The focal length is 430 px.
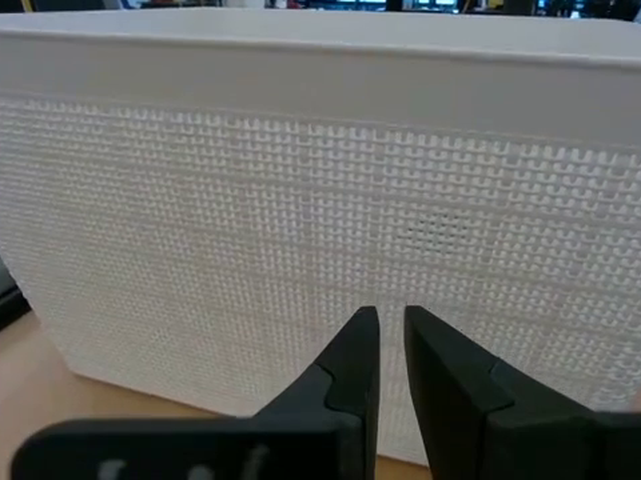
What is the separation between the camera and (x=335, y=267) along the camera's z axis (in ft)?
0.587

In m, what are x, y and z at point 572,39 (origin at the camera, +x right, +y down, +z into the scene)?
(0.201, -0.161, 0.333)

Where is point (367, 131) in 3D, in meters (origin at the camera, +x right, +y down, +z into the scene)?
(0.016, -0.036, 0.145)

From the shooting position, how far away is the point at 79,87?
172mm

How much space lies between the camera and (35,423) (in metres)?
0.275

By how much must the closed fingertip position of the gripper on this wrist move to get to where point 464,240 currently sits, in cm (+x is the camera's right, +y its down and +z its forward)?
(3.6, -2.0, 4.6)

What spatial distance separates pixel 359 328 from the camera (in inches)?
3.55

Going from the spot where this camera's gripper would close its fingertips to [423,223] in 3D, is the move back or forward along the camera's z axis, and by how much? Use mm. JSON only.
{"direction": "forward", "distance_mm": 48}

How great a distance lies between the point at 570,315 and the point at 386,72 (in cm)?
11.2

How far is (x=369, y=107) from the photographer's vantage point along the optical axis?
0.461 feet

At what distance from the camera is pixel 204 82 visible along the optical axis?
15.4cm

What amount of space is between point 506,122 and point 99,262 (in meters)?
0.202

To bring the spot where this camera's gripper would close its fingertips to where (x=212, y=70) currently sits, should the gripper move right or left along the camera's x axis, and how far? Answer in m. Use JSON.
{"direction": "left", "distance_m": 0.053}

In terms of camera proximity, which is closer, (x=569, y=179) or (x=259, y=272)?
(x=569, y=179)

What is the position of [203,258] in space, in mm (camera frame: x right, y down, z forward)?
(-53, 8, 201)

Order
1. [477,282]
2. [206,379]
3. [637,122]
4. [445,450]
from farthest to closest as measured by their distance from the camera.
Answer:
[206,379] > [477,282] > [637,122] > [445,450]

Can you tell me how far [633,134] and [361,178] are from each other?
3.34 inches

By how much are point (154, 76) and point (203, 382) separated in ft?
0.568

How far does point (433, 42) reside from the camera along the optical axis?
37.7 cm

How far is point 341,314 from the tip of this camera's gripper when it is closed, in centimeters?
8.5

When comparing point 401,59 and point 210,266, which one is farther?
point 210,266

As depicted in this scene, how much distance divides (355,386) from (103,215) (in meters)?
0.180

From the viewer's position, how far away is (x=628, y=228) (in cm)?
13.4

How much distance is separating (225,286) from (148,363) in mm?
98

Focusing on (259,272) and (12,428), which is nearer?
(259,272)

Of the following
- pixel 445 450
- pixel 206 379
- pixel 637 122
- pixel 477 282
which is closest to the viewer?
pixel 445 450

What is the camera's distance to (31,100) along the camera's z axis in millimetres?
185
